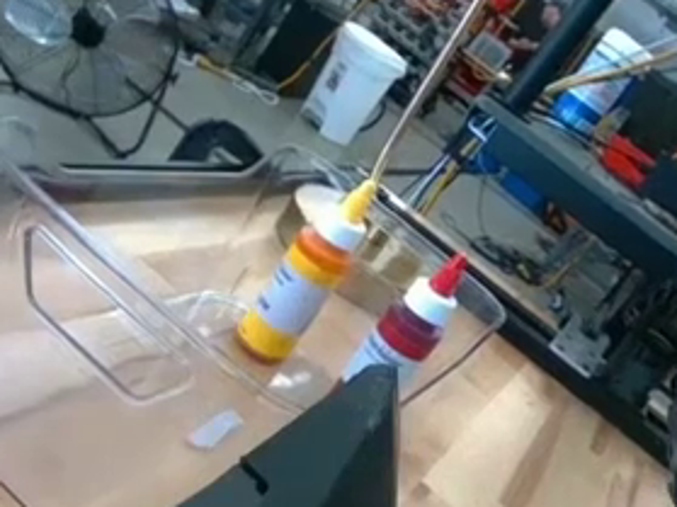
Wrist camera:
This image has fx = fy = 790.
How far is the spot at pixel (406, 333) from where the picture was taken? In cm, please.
42.0 centimetres
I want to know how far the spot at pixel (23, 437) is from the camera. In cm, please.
29.3 centimetres
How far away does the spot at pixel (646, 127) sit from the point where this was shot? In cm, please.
195.9 centimetres
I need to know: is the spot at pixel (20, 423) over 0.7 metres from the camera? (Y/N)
N
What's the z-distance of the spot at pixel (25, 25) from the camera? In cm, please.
189.1 centimetres
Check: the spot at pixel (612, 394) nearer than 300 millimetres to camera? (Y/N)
N
